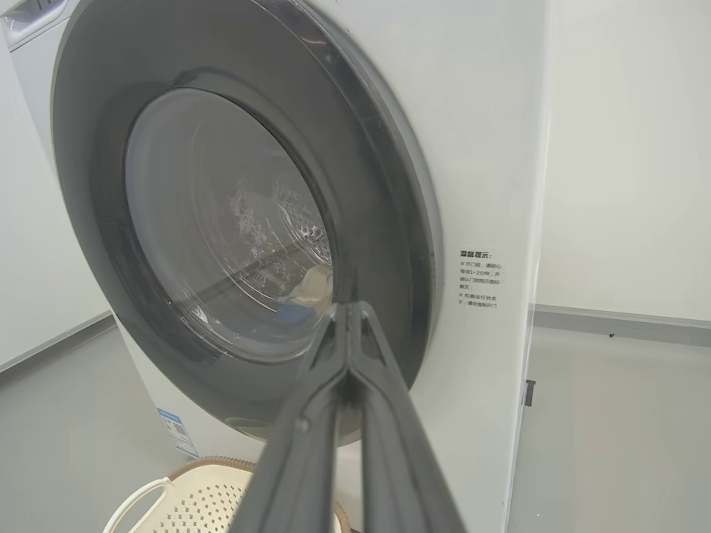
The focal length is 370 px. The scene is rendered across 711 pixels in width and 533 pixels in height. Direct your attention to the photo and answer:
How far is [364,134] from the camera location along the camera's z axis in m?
0.22

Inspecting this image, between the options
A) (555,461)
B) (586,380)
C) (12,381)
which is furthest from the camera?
(12,381)

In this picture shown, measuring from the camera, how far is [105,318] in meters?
1.35

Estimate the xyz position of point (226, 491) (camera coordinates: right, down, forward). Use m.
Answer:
(-0.195, 0.338, 0.540)

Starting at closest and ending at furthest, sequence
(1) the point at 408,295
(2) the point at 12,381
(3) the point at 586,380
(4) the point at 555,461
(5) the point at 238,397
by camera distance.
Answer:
(1) the point at 408,295 < (5) the point at 238,397 < (4) the point at 555,461 < (3) the point at 586,380 < (2) the point at 12,381

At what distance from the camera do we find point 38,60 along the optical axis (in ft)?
1.27

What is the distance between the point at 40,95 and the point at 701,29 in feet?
3.33

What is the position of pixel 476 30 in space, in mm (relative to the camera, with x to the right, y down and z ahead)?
(69, -135, 206)

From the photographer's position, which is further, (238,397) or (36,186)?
(36,186)

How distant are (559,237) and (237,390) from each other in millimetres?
774

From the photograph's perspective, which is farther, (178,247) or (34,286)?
(34,286)

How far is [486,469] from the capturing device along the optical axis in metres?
0.34

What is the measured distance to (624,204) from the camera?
771 mm

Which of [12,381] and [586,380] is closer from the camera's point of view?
[586,380]

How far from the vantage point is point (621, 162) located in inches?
29.17

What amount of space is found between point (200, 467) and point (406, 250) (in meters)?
0.49

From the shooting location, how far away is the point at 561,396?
0.76 m

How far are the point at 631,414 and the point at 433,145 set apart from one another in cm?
75.5

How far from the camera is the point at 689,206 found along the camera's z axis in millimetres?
726

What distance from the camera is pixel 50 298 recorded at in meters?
1.13

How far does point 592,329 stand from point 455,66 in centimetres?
95.4

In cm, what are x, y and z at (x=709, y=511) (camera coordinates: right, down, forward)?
(52.3, 36.3, 51.5)

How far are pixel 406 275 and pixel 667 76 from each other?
0.76 metres
